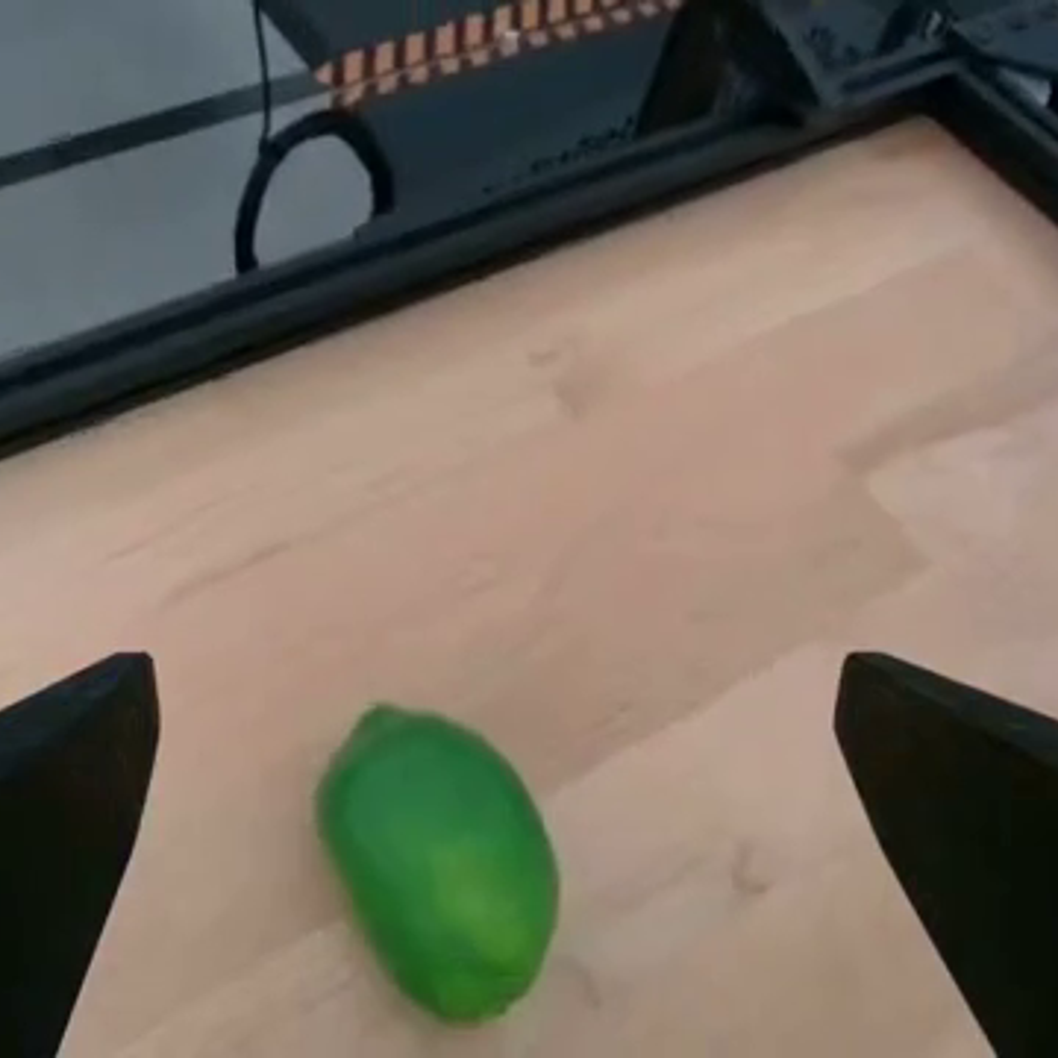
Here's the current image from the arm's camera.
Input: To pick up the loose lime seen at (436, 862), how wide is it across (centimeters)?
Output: I'd say 4.3cm.
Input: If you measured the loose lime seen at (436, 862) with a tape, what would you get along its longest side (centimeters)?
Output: I'd guess 6.7cm.
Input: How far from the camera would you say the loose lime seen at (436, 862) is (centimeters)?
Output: Maybe 19.0cm.
